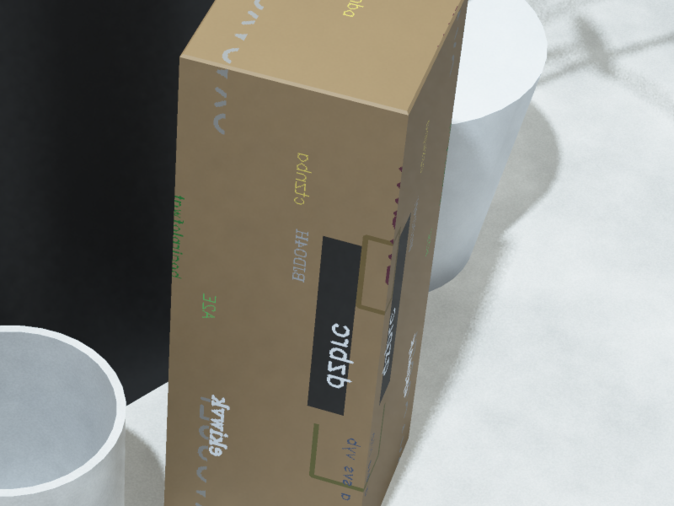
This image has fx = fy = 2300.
- depth from camera for the point at <621, 381>
- 902 mm
- What's the z-distance of the point at <424, 359> from the camera?
- 903 mm
- What's the distance to the point at <38, 179> from the camera position?
- 762 mm
- Would you say the point at <217, 27> lies more than 530 mm from where the camera is?
- yep
- What's the camera depth reading for the point at <277, 324>?
- 752 mm
- Can you estimate how far the point at <621, 381> is from the point at <59, 267>?
- 237 mm
- distance from camera to the point at <59, 267>?
- 796 mm
- what depth is the point at <311, 328> at
- 749 mm
